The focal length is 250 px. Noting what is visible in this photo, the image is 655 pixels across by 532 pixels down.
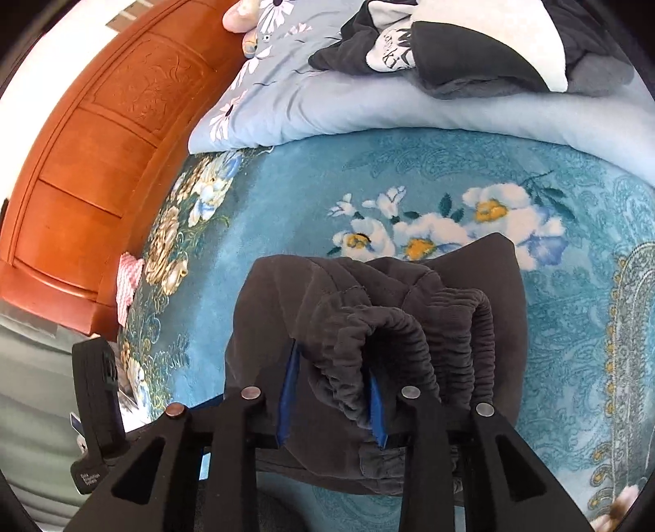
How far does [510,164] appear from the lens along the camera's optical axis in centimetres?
17.0

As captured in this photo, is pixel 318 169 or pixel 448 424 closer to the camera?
pixel 448 424

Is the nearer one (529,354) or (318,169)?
(529,354)

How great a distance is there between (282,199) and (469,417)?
324 mm

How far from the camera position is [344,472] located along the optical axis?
4.28 inches

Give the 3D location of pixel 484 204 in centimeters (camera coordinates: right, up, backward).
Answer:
(13.8, 6.7, -18.0)

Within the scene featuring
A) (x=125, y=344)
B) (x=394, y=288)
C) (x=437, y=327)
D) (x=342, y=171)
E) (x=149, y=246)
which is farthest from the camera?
(x=149, y=246)

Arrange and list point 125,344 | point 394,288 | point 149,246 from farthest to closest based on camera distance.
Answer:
1. point 149,246
2. point 125,344
3. point 394,288

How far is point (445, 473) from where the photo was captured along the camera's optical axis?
4.2 cm

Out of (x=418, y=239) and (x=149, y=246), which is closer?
(x=418, y=239)

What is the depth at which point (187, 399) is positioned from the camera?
1.055 feet

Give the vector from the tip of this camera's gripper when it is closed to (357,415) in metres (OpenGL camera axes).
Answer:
(0.012, -0.020, 0.035)

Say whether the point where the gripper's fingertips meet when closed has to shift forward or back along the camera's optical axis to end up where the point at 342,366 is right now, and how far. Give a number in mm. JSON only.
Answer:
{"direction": "back", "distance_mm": 36}

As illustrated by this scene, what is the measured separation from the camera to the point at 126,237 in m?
0.62

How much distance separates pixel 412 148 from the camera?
0.775ft

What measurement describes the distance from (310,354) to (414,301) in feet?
0.20

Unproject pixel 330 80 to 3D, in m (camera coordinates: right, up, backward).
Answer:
(0.006, 0.296, -0.282)

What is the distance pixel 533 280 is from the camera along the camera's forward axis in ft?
0.47

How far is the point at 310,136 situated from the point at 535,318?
358 mm

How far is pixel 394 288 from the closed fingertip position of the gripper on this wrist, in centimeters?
4.9

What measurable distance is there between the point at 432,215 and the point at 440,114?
0.12m

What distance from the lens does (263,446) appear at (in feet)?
0.21

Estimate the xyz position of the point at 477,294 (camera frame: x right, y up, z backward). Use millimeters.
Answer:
(78, -7, -112)

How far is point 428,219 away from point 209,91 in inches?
37.29

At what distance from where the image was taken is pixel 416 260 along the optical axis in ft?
0.65

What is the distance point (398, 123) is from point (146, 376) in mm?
653

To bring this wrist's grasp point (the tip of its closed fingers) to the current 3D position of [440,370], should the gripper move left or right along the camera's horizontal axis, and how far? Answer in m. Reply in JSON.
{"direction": "right", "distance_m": 0.056}
